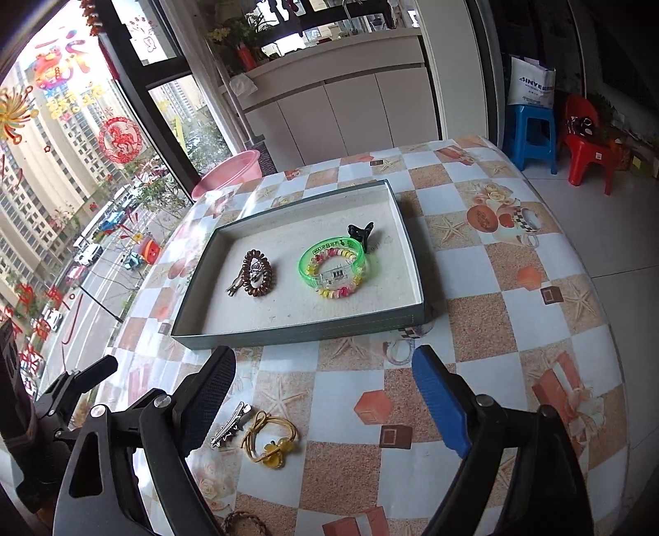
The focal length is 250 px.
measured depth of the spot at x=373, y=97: 109.6cm
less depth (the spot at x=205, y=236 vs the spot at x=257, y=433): The spot at x=257, y=433
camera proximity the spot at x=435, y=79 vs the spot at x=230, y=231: The spot at x=230, y=231
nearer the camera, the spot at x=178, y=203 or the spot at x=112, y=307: The spot at x=112, y=307
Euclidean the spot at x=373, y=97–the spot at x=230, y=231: 122.7cm
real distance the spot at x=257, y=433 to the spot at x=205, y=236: 38.5cm
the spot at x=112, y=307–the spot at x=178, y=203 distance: 63.1cm
